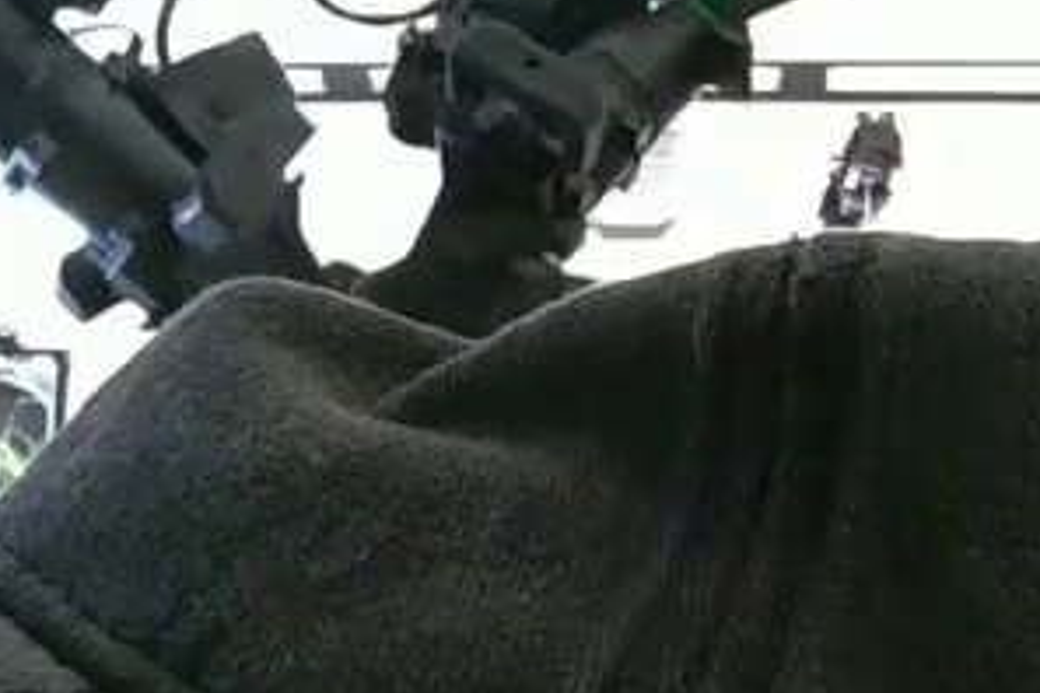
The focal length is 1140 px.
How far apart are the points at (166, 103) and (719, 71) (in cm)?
25.4
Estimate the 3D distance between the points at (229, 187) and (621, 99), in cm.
19.9
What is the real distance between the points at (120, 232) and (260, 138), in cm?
8.1
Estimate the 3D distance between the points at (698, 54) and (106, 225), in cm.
27.5
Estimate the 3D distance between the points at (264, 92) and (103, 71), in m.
0.08
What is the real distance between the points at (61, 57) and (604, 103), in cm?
21.9
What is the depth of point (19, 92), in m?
0.41
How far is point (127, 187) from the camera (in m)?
0.44
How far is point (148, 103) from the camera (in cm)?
44.7
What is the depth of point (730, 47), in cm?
53.0
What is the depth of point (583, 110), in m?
0.43
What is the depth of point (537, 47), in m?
0.43
